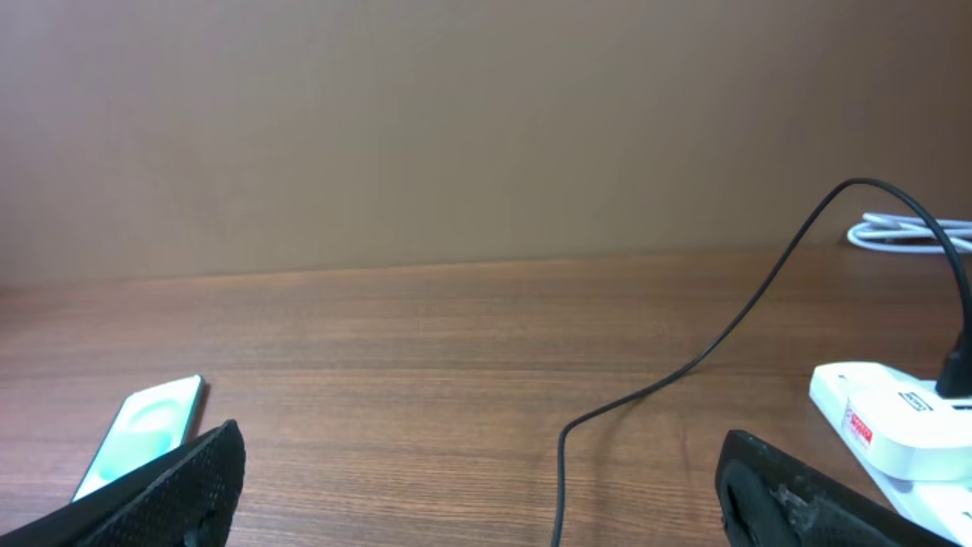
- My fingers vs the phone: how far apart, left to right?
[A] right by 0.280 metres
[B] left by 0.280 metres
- [B]
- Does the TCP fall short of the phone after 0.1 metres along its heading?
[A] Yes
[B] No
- [A]
